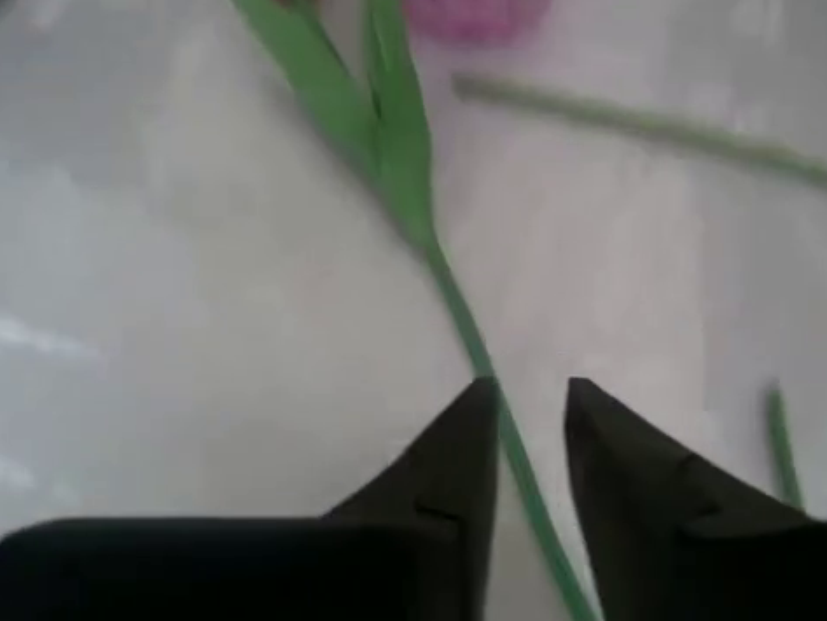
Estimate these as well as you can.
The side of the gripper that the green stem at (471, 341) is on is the left.
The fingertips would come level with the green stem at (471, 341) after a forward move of 4.5cm.
